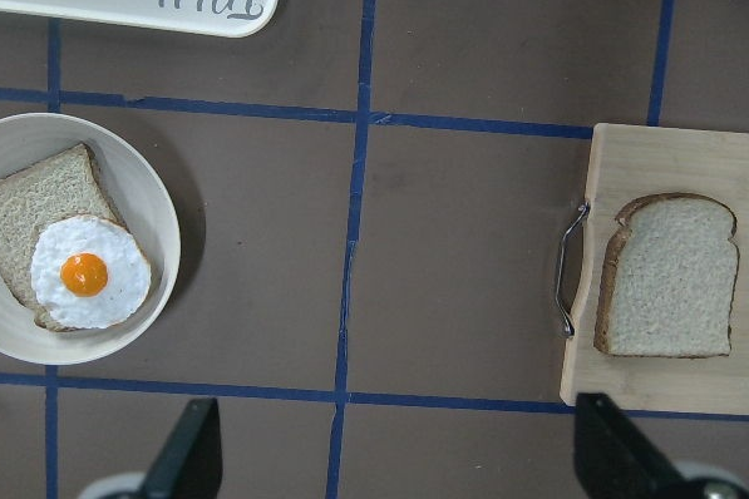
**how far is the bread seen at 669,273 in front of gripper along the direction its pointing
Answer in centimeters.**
Approx. 30.8 centimeters

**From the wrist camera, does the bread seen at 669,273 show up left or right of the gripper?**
Right

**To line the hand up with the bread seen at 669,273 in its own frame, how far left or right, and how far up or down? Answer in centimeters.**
Right by 24.4 centimeters, down by 3.8 centimeters

